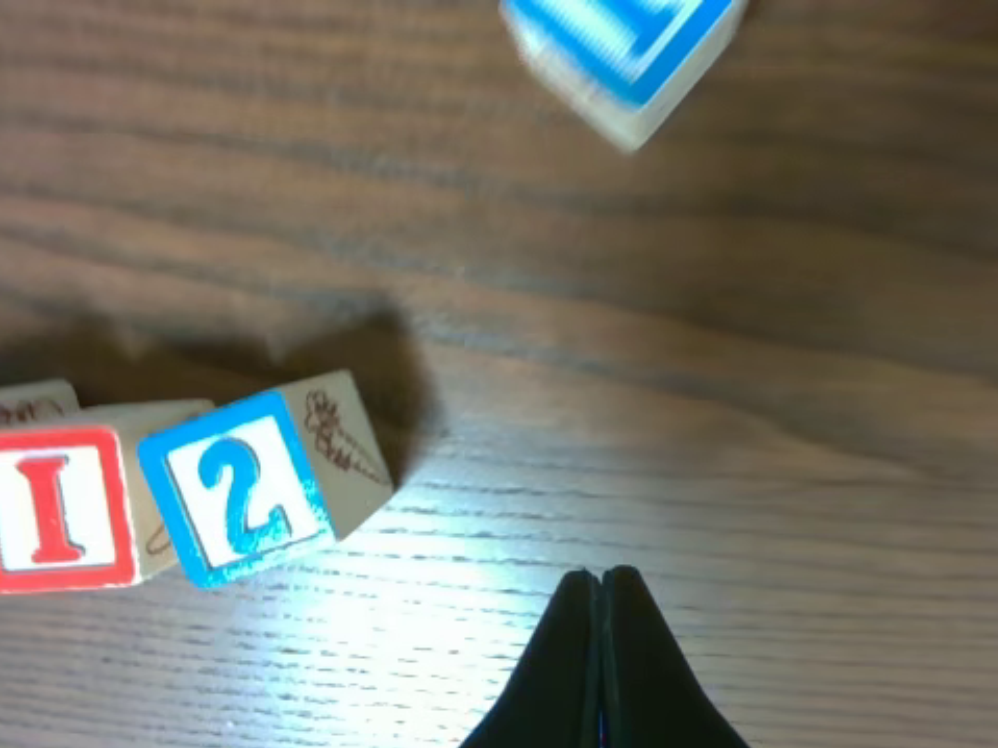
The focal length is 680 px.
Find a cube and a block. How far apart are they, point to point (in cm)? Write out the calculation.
Cube: pixel (71, 534), depth ≈ 12.2 cm
Block: pixel (267, 476), depth ≈ 11.8 cm
Offset across the image ≈ 4.0 cm
Depth offset = 12.2 - 11.8 = 0.4 cm
Straight-line distance = sqrt(offset across the image^2 + depth offset^2) = sqrt(4.0^2 + 0.4^2) = 4.0 cm
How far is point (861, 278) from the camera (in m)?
0.14
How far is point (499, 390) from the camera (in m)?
0.14
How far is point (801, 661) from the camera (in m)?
0.15
